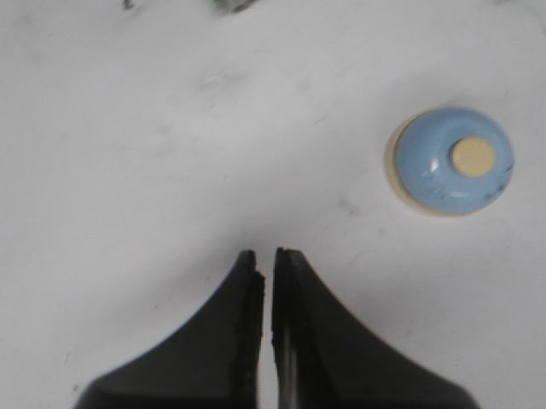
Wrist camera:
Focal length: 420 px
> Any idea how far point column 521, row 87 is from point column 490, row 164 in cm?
~7.7 cm
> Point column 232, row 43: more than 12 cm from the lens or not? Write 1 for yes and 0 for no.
1
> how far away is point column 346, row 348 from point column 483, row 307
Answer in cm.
~19.9 cm
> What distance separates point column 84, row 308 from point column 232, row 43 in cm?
~17.3 cm
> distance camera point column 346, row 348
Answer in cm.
~7.1 cm
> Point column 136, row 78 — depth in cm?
~24.4 cm
